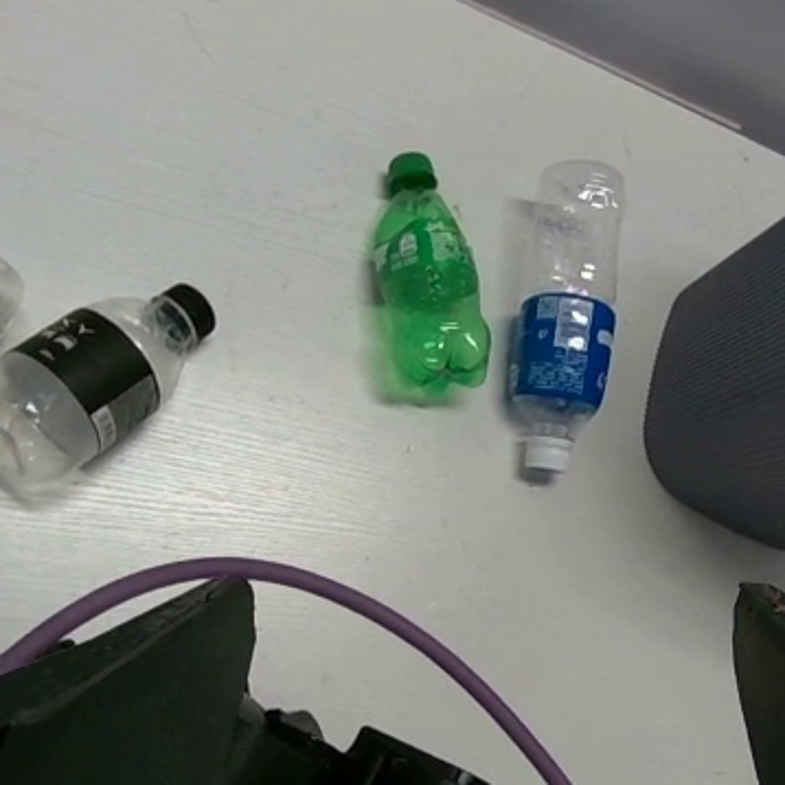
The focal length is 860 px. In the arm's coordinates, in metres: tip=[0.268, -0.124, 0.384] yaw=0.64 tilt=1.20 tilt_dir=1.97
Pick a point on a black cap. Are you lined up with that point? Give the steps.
Black cap: at (189, 299)
Spot straight below the gripper: (155, 675)
Offset right in the picture ~ -0.008 m (measured in the arm's xy plane; from this camera angle, the point appears right of the landing spot)
Offset up in the picture ~ 0.202 m
Picture right, in the arm's axes = (cos(yaw), sin(yaw)) = (cos(0.64), sin(0.64)) = (0.802, 0.597)
Picture up, in the arm's axes = (-sin(yaw), cos(yaw)) = (-0.597, 0.802)
Move = offset right * picture right + offset up * picture up = -0.008 * (0.802, 0.597) + 0.202 * (-0.597, 0.802) = (-0.127, 0.157) m
Target = tip + move = (0.268, -0.124) + (-0.127, 0.157) = (0.141, 0.033) m
Distance to move = sqrt((-0.127)**2 + 0.157**2) = 0.202 m
Lined up (within 0.02 m)? 0.202 >= 0.02, so no
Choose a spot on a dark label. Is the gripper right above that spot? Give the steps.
Dark label: at (95, 360)
Spot straight below the gripper: (155, 675)
Offset right in the picture ~ -0.052 m
Offset up in the picture ~ 0.146 m
Picture right, in the arm's axes = (cos(yaw), sin(yaw)) = (cos(0.64), sin(0.64)) = (0.802, 0.597)
Picture up, in the arm's axes = (-sin(yaw), cos(yaw)) = (-0.597, 0.802)
Move = offset right * picture right + offset up * picture up = -0.052 * (0.802, 0.597) + 0.146 * (-0.597, 0.802) = (-0.129, 0.086) m
Target = tip + move = (0.268, -0.124) + (-0.129, 0.086) = (0.139, -0.038) m
Distance to move = sqrt((-0.129)**2 + 0.086**2) = 0.155 m
Lined up (within 0.02 m)? 0.155 >= 0.02, so no
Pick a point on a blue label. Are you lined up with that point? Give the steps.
Blue label: at (564, 338)
Spot straight below the gripper: (155, 675)
Offset right in the picture ~ 0.215 m
Offset up in the picture ~ 0.217 m
Picture right, in the arm's axes = (cos(yaw), sin(yaw)) = (cos(0.64), sin(0.64)) = (0.802, 0.597)
Picture up, in the arm's axes = (-sin(yaw), cos(yaw)) = (-0.597, 0.802)
Move = offset right * picture right + offset up * picture up = 0.215 * (0.802, 0.597) + 0.217 * (-0.597, 0.802) = (0.043, 0.302) m
Target = tip + move = (0.268, -0.124) + (0.043, 0.302) = (0.311, 0.178) m
Distance to move = sqrt(0.043**2 + 0.302**2) = 0.305 m
Lined up (within 0.02 m)? 0.305 >= 0.02, so no
